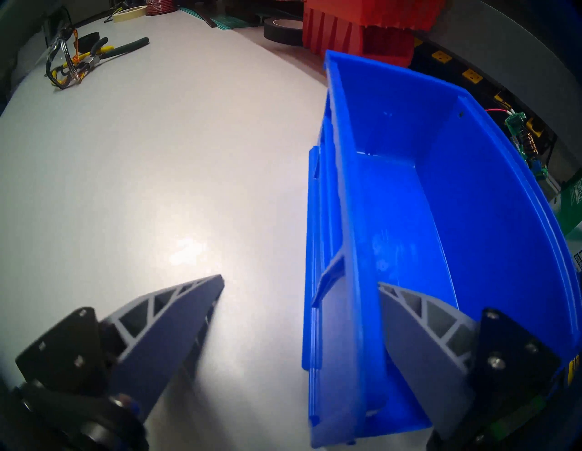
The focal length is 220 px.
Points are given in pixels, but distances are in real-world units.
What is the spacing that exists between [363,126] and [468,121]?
0.248 ft

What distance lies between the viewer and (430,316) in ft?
0.239

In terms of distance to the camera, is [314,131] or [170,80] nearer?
[314,131]

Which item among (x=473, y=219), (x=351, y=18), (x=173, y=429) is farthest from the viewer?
(x=351, y=18)

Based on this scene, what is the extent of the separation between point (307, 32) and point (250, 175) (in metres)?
0.307

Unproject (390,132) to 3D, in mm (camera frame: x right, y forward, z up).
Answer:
(84, 171, 74)

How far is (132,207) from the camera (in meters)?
0.137

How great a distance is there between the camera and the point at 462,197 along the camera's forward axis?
0.128 m

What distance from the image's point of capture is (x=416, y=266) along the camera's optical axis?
129mm

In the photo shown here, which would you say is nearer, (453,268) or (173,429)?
(173,429)

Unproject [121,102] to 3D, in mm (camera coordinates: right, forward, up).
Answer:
(-177, 204, 129)

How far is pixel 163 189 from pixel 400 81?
18.1 cm

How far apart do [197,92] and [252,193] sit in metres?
0.156

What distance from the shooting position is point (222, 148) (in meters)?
0.175

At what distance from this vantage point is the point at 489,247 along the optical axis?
10.1 cm

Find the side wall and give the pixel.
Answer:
(347,220)

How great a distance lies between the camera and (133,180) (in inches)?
5.84

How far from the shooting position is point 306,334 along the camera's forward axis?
0.344 ft
